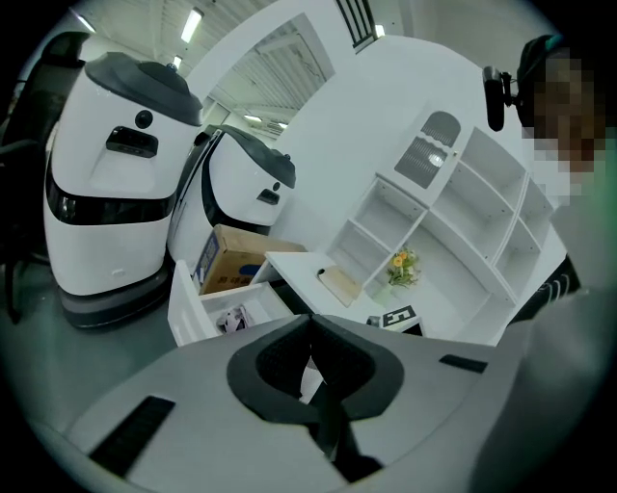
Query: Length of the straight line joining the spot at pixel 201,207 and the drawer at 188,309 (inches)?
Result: about 24.3 inches
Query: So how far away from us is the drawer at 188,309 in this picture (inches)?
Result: about 7.6 inches
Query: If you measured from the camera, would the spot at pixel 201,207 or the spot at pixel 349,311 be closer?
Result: the spot at pixel 349,311
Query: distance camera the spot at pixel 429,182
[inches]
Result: about 21.0 inches
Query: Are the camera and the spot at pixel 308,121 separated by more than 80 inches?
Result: no
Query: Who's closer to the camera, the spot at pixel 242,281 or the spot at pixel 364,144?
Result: the spot at pixel 242,281
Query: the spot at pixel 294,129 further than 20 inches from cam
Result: yes
